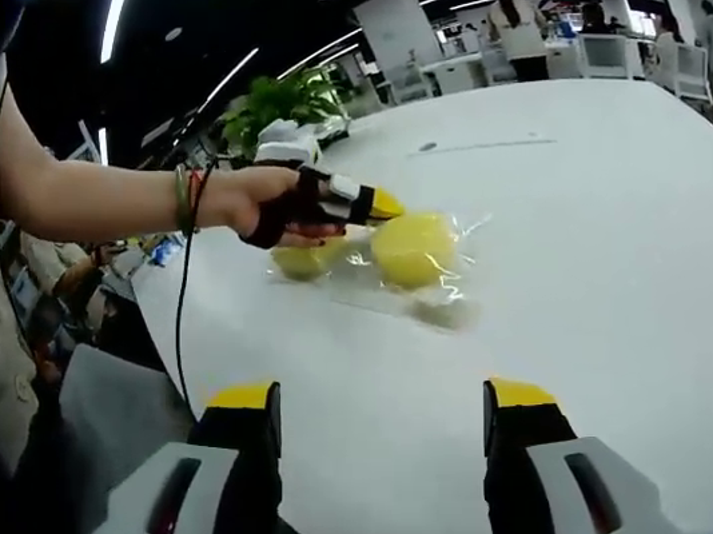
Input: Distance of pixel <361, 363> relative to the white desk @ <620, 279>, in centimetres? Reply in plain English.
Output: Measured in 3D, the distance from the white desk @ <620, 279> to pixel <361, 363> is 23.3 centimetres.
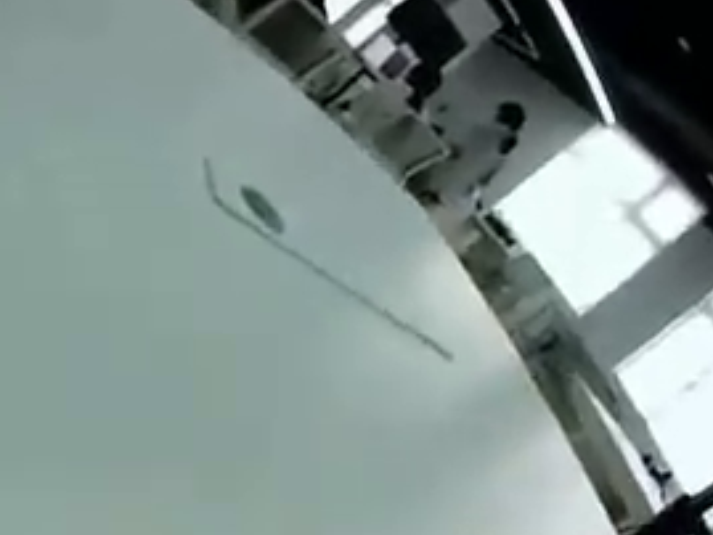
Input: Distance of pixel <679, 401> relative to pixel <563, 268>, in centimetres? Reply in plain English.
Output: Measured in 3D, the distance from pixel <563, 268> to pixel <679, 401> is 173.0 centimetres.
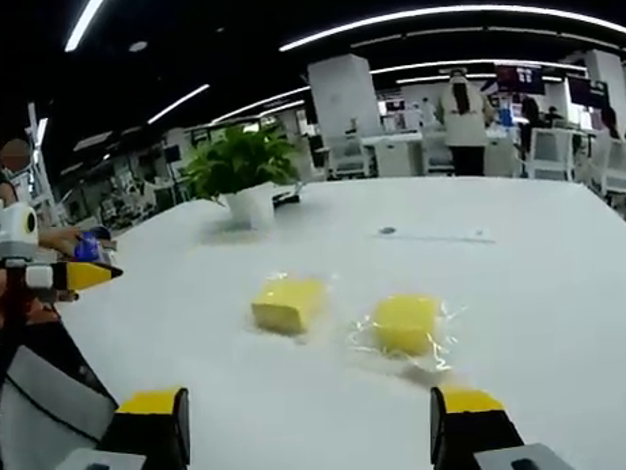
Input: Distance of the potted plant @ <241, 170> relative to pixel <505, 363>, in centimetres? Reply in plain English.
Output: Measured in 3D, the distance from pixel <505, 363> to the potted plant @ <241, 170> is 78.8 centimetres.
